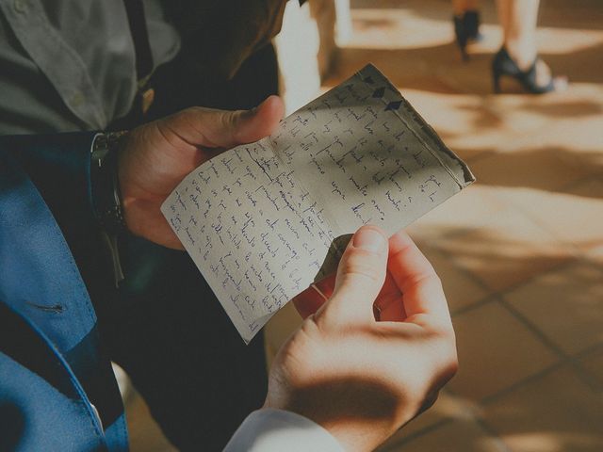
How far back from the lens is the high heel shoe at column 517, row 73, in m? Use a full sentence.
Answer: Along the camera's viewing axis, the high heel shoe at column 517, row 73 is 2.44 m out.
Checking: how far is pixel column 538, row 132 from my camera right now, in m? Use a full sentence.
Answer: Relative to the camera, pixel column 538, row 132 sits at a depth of 2.34 m.
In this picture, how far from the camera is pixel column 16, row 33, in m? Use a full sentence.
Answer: From where the picture was taken, pixel column 16, row 33 is about 1.31 m away.
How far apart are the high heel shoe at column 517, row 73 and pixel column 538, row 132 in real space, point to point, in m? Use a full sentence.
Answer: Measured point to point, the high heel shoe at column 517, row 73 and pixel column 538, row 132 are 0.20 m apart.
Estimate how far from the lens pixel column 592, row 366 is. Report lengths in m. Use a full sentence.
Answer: In camera coordinates, pixel column 592, row 366 has a depth of 1.78 m.
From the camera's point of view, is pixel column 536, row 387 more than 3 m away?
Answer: No
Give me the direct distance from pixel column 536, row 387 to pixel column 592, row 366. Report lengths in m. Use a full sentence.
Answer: Measured in 3D, the distance from pixel column 536, row 387 to pixel column 592, row 366 is 0.12 m.
